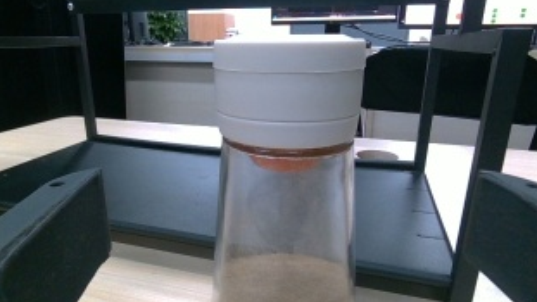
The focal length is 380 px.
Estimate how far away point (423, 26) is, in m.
1.69
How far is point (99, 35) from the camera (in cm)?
146.0
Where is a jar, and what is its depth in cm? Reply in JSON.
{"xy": [284, 202], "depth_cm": 14.1}
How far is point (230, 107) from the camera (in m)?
0.13
